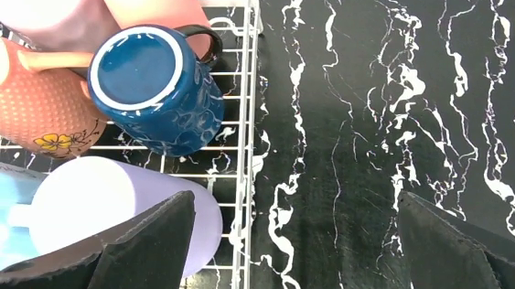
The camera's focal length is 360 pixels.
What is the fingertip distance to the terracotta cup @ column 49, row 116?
24.1 centimetres
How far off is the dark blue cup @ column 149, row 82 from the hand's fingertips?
17.0 centimetres
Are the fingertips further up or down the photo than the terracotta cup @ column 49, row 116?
down
